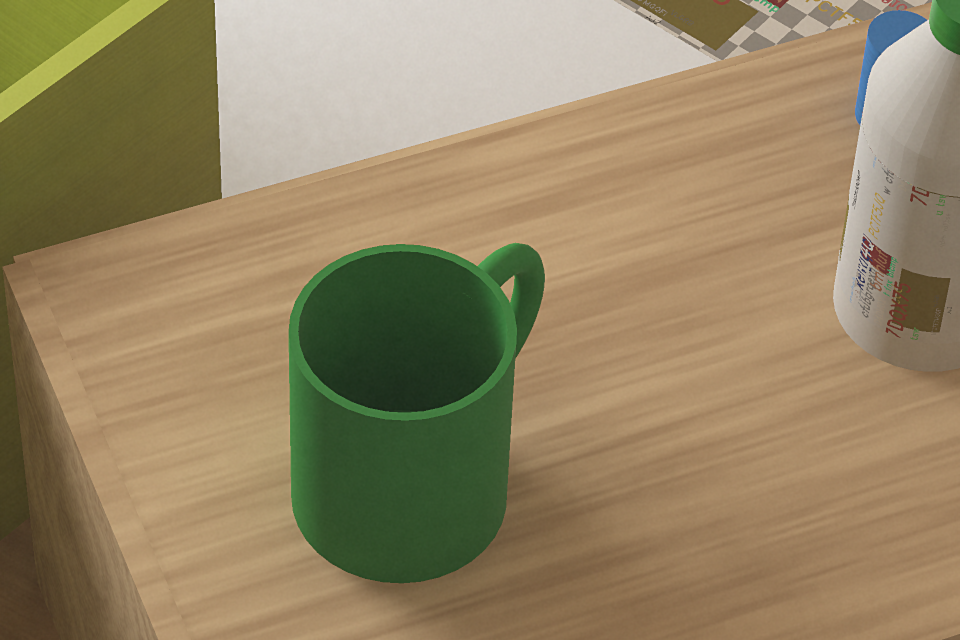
camera proximity pixel x=823, y=6 vs the mug at x=406, y=360 - The mug at x=406, y=360
pixel x=22, y=515 depth (from camera) - 1.38 m
pixel x=73, y=584 z distance from camera - 1.27 m
pixel x=271, y=327 distance from viewpoint - 1.21 m
